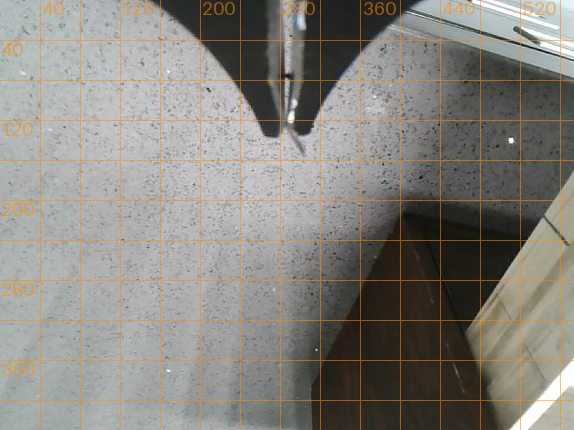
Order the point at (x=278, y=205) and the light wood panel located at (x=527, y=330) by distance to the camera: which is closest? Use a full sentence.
When the point at (x=278, y=205) and the light wood panel located at (x=527, y=330) are compared by distance to the camera, the closer is the light wood panel located at (x=527, y=330).
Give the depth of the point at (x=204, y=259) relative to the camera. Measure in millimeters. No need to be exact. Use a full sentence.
In camera coordinates, the point at (x=204, y=259) has a depth of 369 millimeters.
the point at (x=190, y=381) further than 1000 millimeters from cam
Nope
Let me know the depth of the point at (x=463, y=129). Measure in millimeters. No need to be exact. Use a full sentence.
The depth at the point at (x=463, y=129) is 299 millimeters.
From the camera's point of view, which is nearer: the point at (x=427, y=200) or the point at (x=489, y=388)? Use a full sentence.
When the point at (x=427, y=200) and the point at (x=489, y=388) are compared by distance to the camera, the closer is the point at (x=489, y=388).
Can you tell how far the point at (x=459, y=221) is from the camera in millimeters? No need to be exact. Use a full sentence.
The distance between the lens and the point at (x=459, y=221) is 345 millimeters.
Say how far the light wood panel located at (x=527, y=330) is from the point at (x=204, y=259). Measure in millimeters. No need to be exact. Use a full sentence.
In the real scene, the light wood panel located at (x=527, y=330) and the point at (x=204, y=259) are separated by 244 millimeters, point to point.
